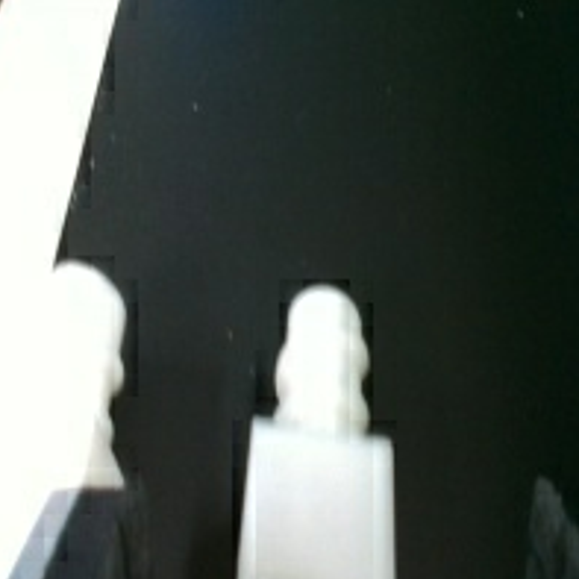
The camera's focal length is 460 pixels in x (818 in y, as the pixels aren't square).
Query: How far is the spot at 121,116 from me, looking through this camera?
Result: 0.17 meters.
Query: How far is the spot at 310,315 from me, looking through this camera?
Result: 0.11 meters.
Query: How far is the spot at 380,60 from me, looking through this camera?
Result: 0.18 meters.
